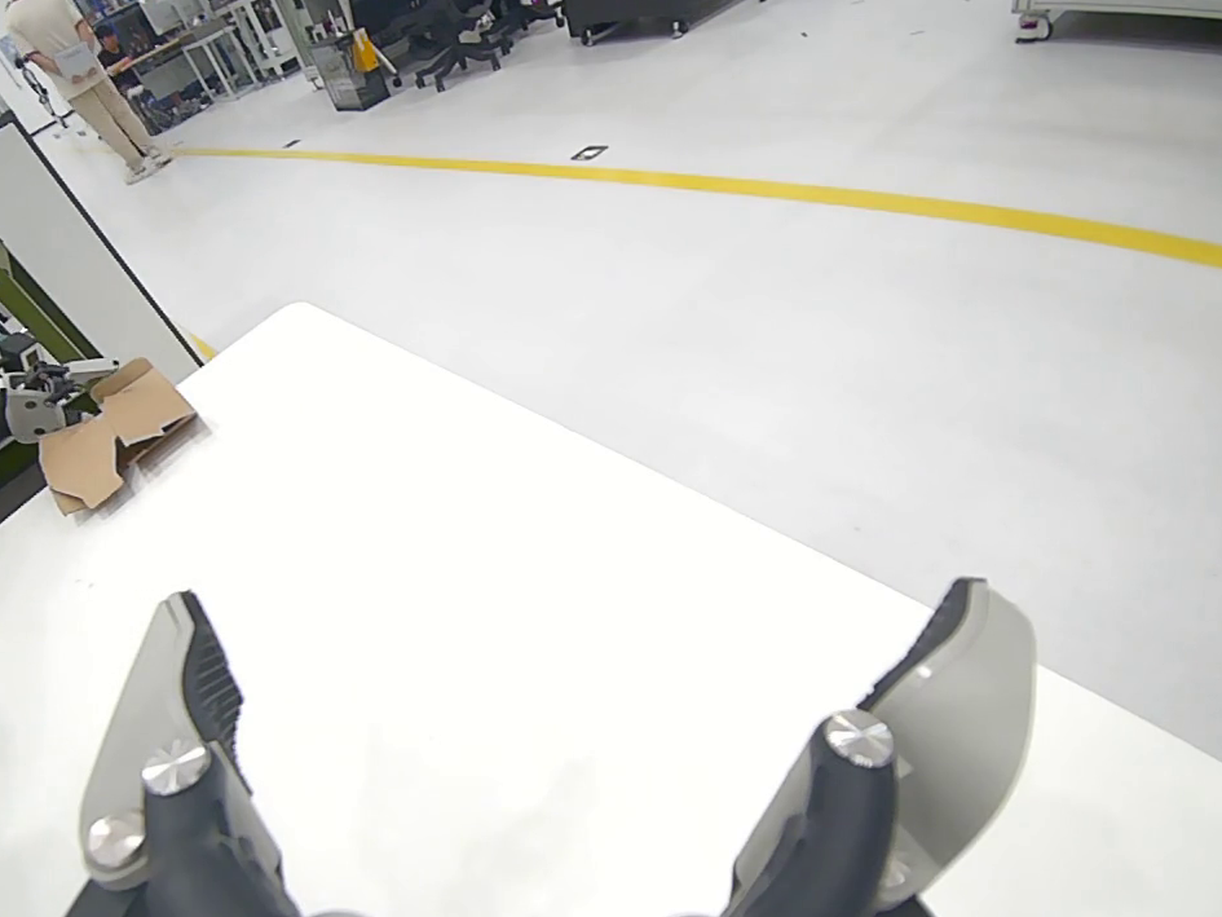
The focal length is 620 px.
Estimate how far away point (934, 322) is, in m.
1.287
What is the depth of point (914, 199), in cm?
160.1
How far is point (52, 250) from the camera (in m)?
1.260
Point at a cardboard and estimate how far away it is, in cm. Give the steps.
Position in the image: (83, 463)
Endpoints: (51, 490), (167, 379)
Span in pixels = √((167 − 51)² + (490 − 379)²) = 161 px
Real span ≈ 15.1 cm
Depth = focal length × real span / span in pixels = 620 × 15.1 / 161 = 58.1 cm
